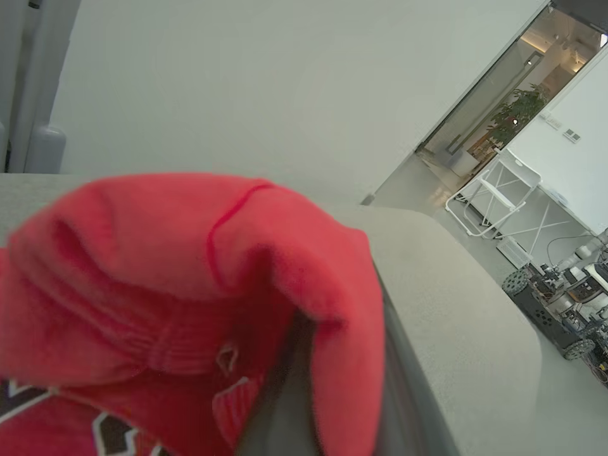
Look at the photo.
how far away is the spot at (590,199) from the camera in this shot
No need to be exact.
around 96 inches
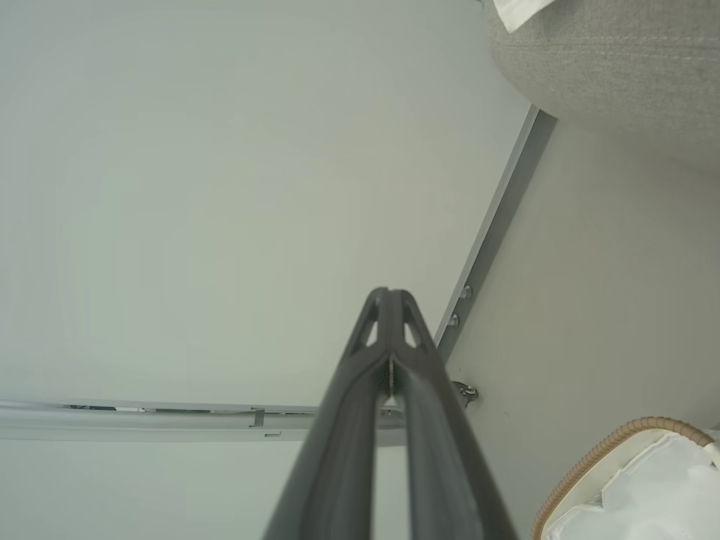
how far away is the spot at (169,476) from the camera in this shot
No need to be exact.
around 30 inches
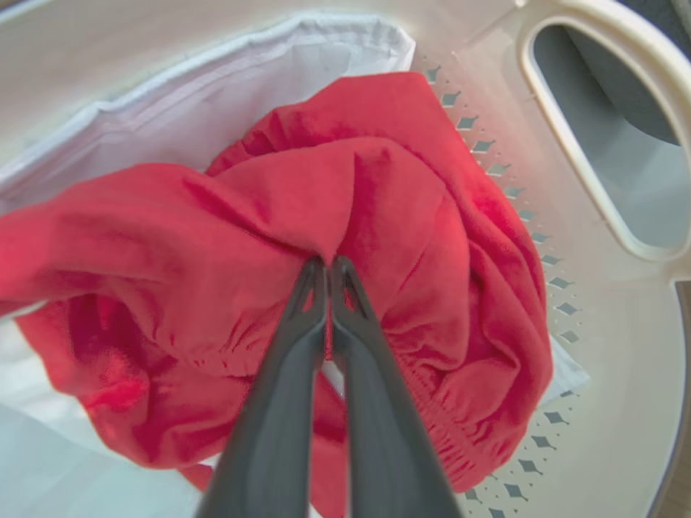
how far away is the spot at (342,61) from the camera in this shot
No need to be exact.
around 6 inches
